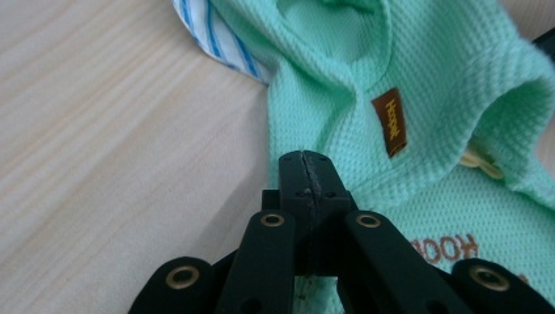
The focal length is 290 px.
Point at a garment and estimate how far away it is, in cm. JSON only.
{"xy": [432, 59], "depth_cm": 13.0}
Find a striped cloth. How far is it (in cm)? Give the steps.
Location: (219, 35)
Endpoints: (206, 53), (231, 31)
Apparent span = √((231 − 206)² + (53 − 31)²) = 33 px
Real span ≈ 1.8 cm
Distance from the camera = focal length × real span / apparent span = 290 × 1.8 / 33 = 15.8 cm
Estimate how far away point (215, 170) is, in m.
0.120
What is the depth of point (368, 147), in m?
0.112
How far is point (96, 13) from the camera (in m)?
0.148
